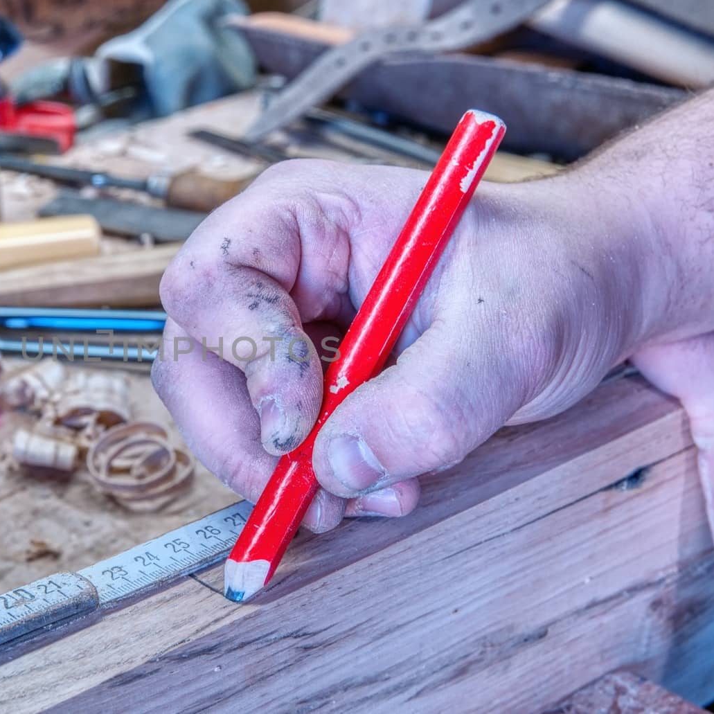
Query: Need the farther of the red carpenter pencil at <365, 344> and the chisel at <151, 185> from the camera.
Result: chisel
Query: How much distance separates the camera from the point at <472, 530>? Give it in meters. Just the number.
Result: 0.425
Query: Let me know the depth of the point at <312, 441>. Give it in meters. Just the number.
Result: 0.405
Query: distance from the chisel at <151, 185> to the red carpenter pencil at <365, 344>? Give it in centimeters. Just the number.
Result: 31.5
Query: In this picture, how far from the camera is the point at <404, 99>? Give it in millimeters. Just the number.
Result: 781
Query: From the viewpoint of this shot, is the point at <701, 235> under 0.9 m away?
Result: Yes
